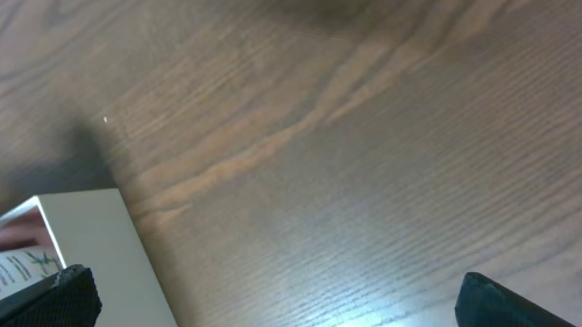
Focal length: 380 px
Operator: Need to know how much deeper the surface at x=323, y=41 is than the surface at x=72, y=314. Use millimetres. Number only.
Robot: 227
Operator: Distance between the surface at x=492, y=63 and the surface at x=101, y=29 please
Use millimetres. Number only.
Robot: 348
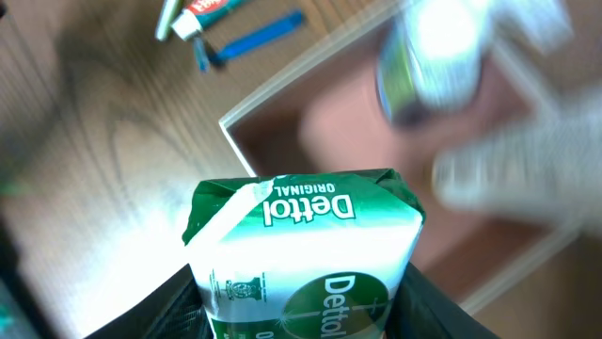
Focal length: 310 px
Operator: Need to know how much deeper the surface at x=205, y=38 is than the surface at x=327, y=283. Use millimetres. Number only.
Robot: 245
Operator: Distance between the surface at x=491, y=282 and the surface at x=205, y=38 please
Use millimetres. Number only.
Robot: 329
